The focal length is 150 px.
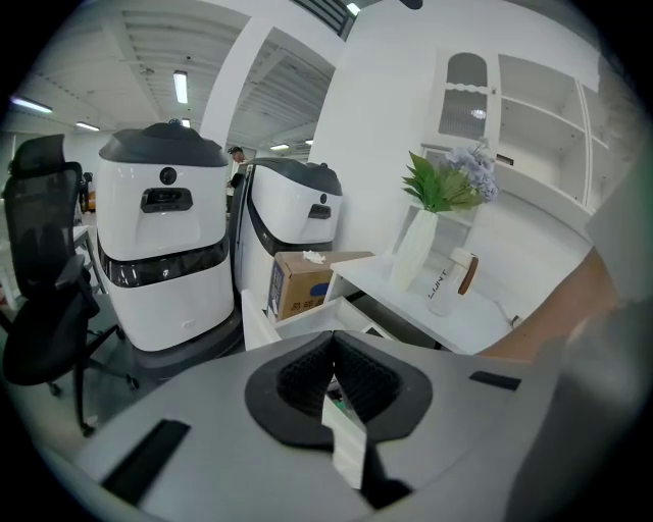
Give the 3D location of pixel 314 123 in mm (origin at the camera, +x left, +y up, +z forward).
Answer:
(348, 3158, 2881)

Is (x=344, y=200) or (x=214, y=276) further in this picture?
(x=344, y=200)

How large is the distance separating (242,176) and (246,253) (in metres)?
0.44

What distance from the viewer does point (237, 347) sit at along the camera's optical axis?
72.8 cm

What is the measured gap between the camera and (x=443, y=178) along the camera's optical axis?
0.847 ft

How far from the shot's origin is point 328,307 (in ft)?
1.46

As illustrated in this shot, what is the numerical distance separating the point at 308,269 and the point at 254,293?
1.471 ft

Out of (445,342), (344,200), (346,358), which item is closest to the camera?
(346,358)

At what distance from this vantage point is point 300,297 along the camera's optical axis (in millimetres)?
550

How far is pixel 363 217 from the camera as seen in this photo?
3.266ft

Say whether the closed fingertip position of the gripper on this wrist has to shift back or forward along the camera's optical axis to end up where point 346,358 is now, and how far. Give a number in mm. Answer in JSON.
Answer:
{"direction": "back", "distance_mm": 21}

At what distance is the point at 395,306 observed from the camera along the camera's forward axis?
0.31 m

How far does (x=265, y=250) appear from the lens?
0.70m

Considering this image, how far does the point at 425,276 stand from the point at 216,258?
83.9cm

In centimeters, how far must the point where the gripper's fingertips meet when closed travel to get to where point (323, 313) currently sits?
34.5

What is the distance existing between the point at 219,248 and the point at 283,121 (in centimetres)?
396.9

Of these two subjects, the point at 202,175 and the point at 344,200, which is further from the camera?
the point at 344,200

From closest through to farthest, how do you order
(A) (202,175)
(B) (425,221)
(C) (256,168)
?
(B) (425,221) < (A) (202,175) < (C) (256,168)

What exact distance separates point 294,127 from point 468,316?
4.67 metres

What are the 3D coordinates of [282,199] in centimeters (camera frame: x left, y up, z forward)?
(21.1, 26.9, 64.1)

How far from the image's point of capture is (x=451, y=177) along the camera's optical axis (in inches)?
9.45

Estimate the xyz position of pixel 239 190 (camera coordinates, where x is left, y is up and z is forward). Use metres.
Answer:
(0.523, 0.404, 0.774)

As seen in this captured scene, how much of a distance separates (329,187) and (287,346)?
2.637 feet

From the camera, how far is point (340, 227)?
3.737 feet

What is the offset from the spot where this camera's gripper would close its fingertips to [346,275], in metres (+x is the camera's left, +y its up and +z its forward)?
(-0.035, 0.012, 0.287)

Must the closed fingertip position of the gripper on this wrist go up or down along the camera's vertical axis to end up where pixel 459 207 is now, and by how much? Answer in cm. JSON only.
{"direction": "up", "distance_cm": 17.0}
